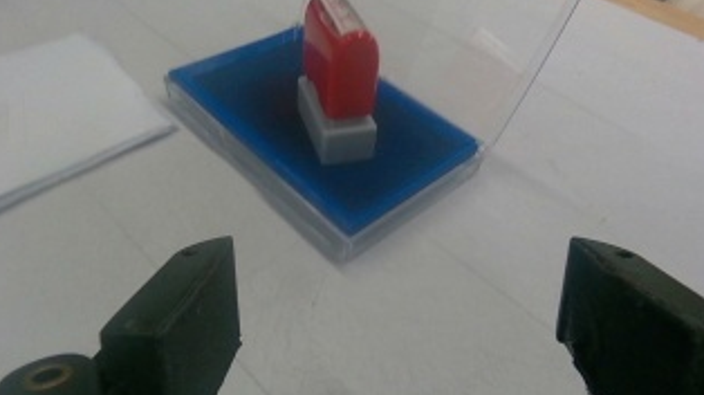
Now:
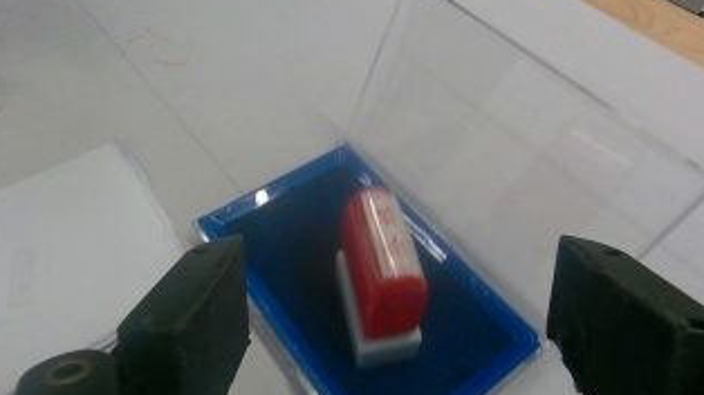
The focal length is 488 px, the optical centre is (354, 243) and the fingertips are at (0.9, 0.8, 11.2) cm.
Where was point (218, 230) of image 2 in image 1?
[187, 81]
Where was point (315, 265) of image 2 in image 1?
[279, 105]
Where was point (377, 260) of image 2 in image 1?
[335, 26]
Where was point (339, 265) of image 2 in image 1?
[301, 88]
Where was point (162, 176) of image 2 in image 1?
[129, 58]
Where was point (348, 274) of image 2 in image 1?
[309, 86]
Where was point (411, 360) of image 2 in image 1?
[368, 159]
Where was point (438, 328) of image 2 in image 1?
[391, 140]
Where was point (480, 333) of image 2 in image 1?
[428, 140]
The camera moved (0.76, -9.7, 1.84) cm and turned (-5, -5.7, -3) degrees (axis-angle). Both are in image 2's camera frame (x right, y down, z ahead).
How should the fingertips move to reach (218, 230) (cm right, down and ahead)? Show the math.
In image 1: (187, 81)
Lens distortion: small
Corrected for the turn = (187, 81) rotated by (5, 5.7, 3) degrees = (245, 30)
Parallax in y = 30 − 230 = -200 px
Pixels from centre = 30 − 243 = -213 px
Depth = (focal length × move down − pixels from centre × move ahead) / parallax = (488 × (-9.7) − (-213) × 1.84) / (-200) = (-4733.6 − (-391.92)) / (-200) = -4341.68 / (-200) = 21.7 cm
Right of the camera = (x − centre x) × depth / focal length = (218 − 354) × 21.7 / 488 = -6.0 cm
Down from the camera = (y − centre y) × depth / focal length = (230 − 243) × 21.7 / 488 = -0.6 cm
From the fingertips = (right, down, depth) − fingertips = (-6.0, -0.6, 21.7) − (0.9, 0.8, 11.2) = (-6.9, -1.4, 10.5) cm
Is that point where the fingertips would close? no
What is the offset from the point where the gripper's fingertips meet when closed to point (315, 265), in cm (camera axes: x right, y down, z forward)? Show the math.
In image 1: (279, 105)
Lens distortion: small
Corrected for the turn = (279, 105) rotated by (5, 5.7, 3) degrees = (335, 57)
Parallax in y = 57 − 265 = -208 px
Pixels from centre = 57 − 243 = -186 px
Depth = (focal length × move down − pixels from centre × move ahead) / parallax = (488 × (-9.7) − (-186) × 1.84) / (-208) = (-4733.6 − (-342.24)) / (-208) = -4391.36 / (-208) = 21.1 cm
Right of the camera = (x − centre x) × depth / focal length = (315 − 354) × 21.1 / 488 = -1.7 cm
Down from the camera = (y − centre y) × depth / focal length = (265 − 243) × 21.1 / 488 = 1.0 cm
From the fingertips = (right, down, depth) − fingertips = (-1.7, 1.0, 21.1) − (0.9, 0.8, 11.2) = (-2.6, 0.2, 9.9) cm
Is that point where the fingertips would close? no
